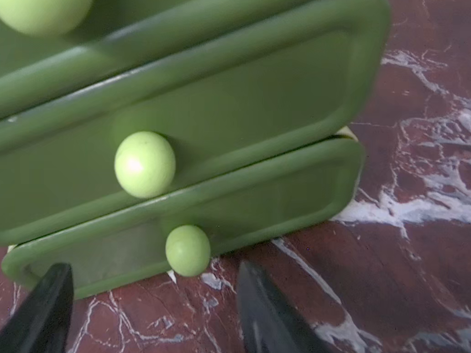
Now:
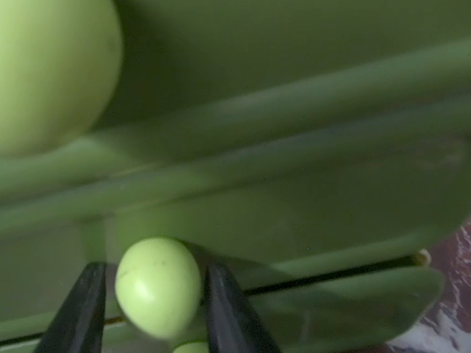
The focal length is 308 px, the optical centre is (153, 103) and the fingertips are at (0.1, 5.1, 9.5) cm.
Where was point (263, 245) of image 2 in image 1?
[219, 134]
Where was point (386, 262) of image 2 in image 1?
[316, 141]
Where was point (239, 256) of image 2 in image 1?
[203, 146]
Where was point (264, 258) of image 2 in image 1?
[223, 147]
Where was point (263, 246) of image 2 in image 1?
[219, 135]
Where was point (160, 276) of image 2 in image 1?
[139, 148]
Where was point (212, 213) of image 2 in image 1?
[177, 107]
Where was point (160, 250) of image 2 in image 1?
[143, 136]
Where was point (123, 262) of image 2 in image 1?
[118, 150]
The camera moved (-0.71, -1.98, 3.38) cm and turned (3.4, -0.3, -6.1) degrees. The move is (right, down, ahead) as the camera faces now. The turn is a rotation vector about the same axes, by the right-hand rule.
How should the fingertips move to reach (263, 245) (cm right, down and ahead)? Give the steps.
In image 1: (219, 134)
Lens distortion: small
Without the rotation = (219, 134) rotated by (-3.4, 0.3, 6.1) degrees = (217, 160)
Shift in y = 160 - 245 = -85 px
Pixels from centre = 160 - 103 = 57 px
Depth = (focal length * move down - pixels from centre * move ahead) / shift = (308 * (-1.98) - 57 * 3.38) / (-85) = (-609.84 - 192.66) / (-85) = -802.5 / (-85) = 9.4 cm
Right of the camera: about 3.4 cm
Down from the camera: about 4.1 cm
From the fingertips = (right, down, depth) - fingertips = (3.4, 4.1, 9.4) - (0.1, 5.1, 9.5) = (3.3, -1.0, -0.1) cm
Is that point where the fingertips would close? maybe
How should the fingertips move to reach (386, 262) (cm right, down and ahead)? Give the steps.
In image 1: (316, 141)
Lens distortion: small, but non-square pixels can throw off triangulation
Estimated depth: about 10.4 cm
Right of the camera: about 7.9 cm
Down from the camera: about 5.0 cm
From the fingertips = (right, down, depth) - fingertips = (7.9, 5.0, 10.4) - (0.1, 5.1, 9.5) = (7.8, -0.1, 0.9) cm
Is that point where the fingertips would close? no
